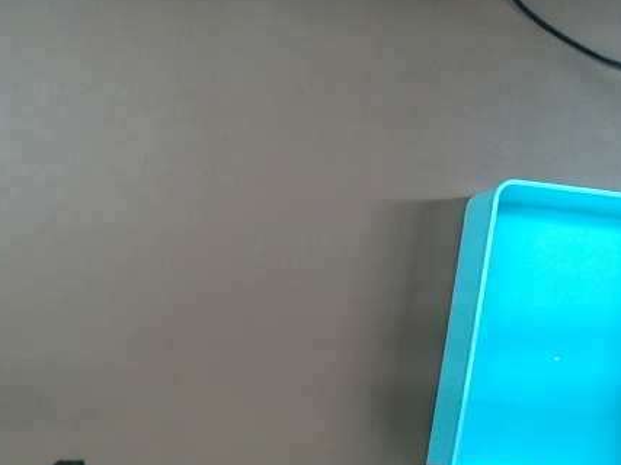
range to the blue box located at (595, 371):
55.6 cm
dist the blue box located at (595, 371) to the point at (519, 388):
7.7 cm
the point at (418, 285) camera distance:
54.6 cm
estimated 3D distance, the point at (431, 454) to the point at (422, 146):
29.7 cm
the point at (519, 388) range from camera:
55.3 cm
the point at (534, 211) distance to camera:
54.7 cm
depth reading for the point at (431, 454):
53.6 cm
